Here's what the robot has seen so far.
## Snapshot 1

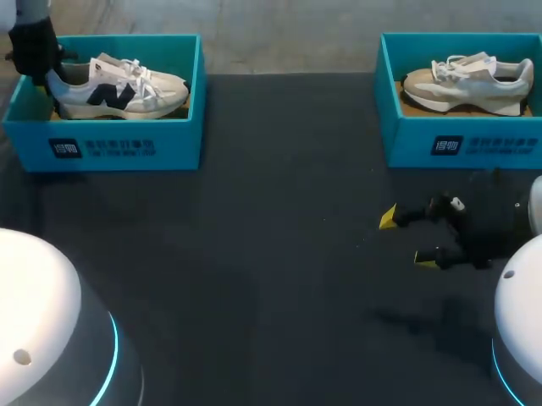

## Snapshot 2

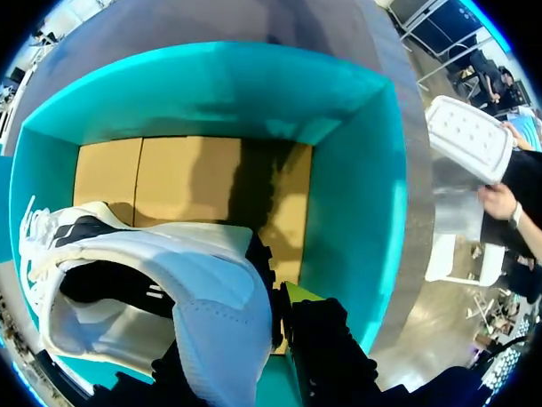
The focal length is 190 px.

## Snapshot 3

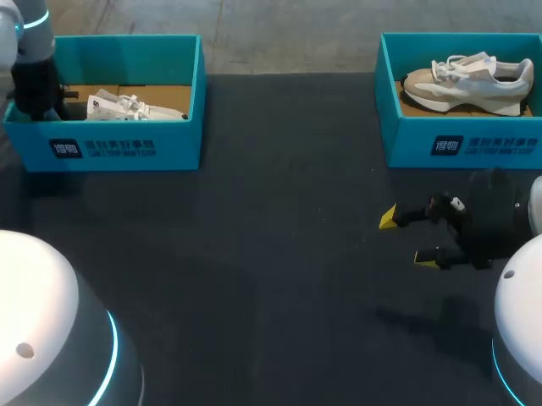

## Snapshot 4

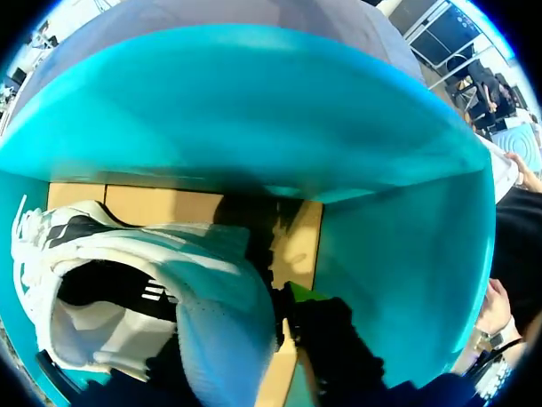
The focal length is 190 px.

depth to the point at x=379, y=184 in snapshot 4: 8cm
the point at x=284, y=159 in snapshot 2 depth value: 21cm
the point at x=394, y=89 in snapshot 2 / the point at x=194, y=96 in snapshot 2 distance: 13cm
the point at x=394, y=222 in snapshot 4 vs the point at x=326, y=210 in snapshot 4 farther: the point at x=326, y=210 in snapshot 4
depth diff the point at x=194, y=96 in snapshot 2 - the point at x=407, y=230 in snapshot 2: -12cm
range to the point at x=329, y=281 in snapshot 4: 13cm
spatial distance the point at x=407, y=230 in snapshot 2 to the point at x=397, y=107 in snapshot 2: 23cm
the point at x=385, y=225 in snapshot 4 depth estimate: 8cm
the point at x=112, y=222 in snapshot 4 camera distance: 13cm
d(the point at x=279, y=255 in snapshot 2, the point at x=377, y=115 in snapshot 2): 17cm
